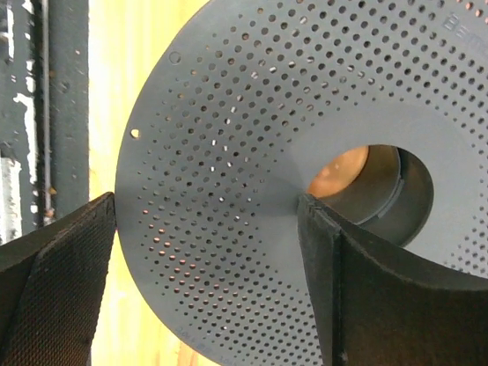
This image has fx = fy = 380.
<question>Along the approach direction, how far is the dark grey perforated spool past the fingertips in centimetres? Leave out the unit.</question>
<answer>2.9</answer>
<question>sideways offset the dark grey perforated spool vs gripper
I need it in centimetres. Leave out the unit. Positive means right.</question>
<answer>+7.2</answer>
